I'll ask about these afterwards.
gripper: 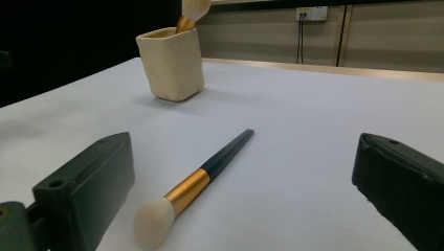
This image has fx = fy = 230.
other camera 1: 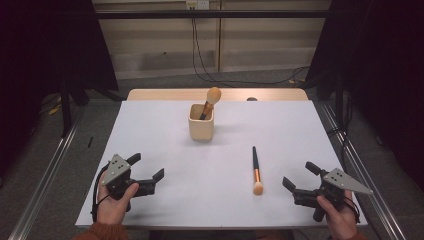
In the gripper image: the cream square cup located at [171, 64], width To grasp the cream square cup located at [171, 64], the gripper must open about 3.8 inches.
